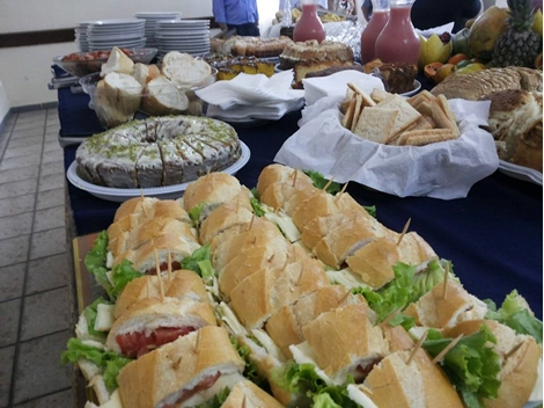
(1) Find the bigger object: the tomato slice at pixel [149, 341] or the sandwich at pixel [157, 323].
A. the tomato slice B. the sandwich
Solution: B. the sandwich
